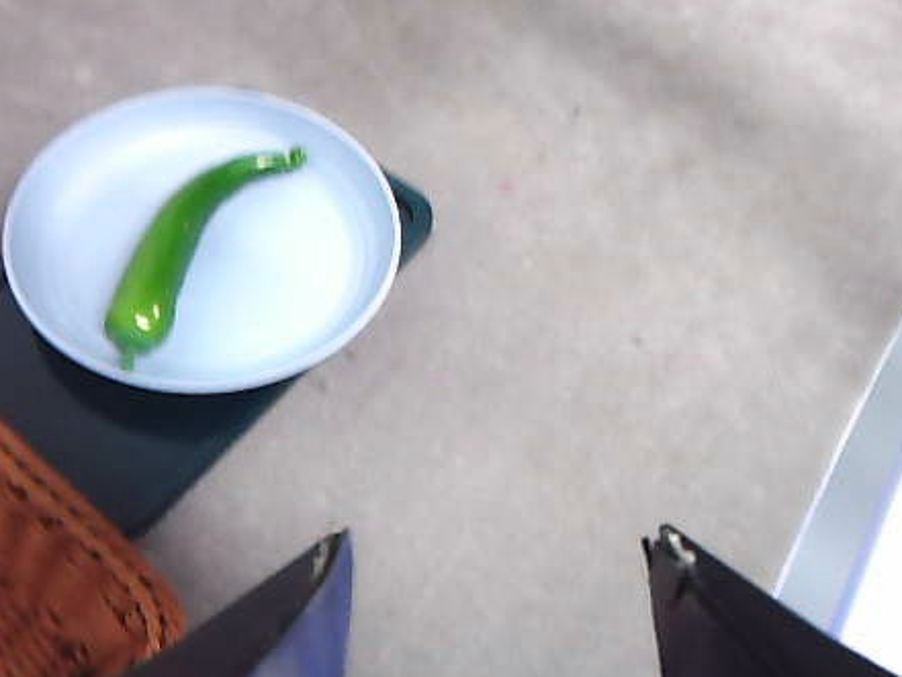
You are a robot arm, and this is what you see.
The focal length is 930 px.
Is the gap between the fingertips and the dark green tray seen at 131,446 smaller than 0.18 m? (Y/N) N
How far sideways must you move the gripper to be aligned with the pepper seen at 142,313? left 0.182 m
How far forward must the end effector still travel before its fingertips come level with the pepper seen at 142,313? 0.334 m
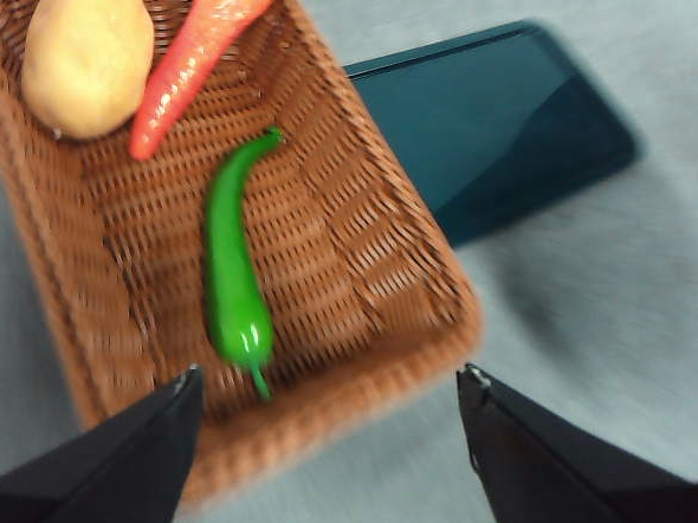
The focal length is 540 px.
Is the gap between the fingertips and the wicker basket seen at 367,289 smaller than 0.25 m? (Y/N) Y
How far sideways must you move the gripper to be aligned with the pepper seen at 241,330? left 0.046 m
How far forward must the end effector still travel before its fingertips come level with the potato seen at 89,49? 0.186 m
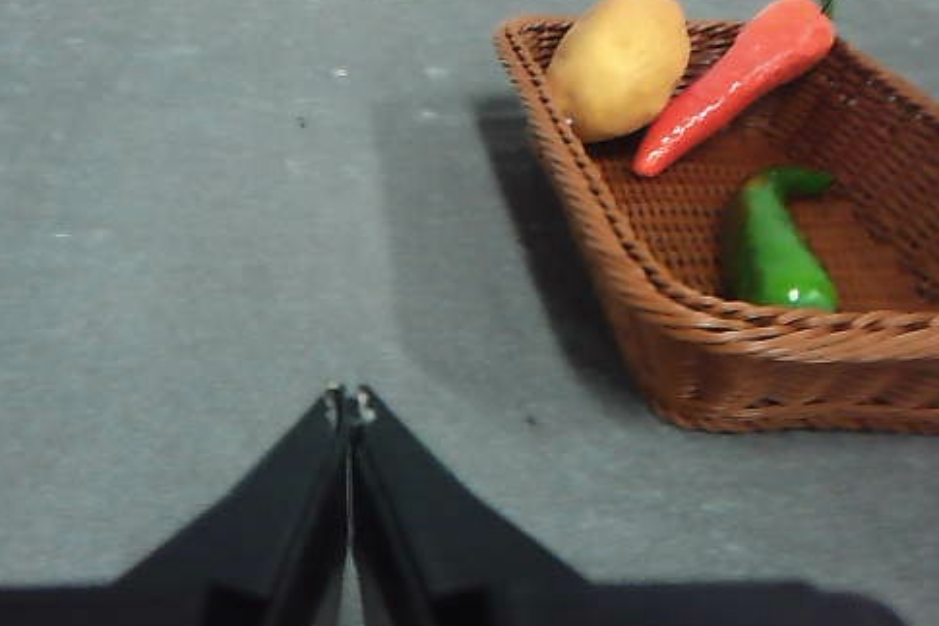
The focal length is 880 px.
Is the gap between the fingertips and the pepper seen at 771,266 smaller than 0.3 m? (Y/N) Y
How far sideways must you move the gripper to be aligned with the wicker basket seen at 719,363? right 0.115 m
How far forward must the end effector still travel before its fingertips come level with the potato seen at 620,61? 0.312 m
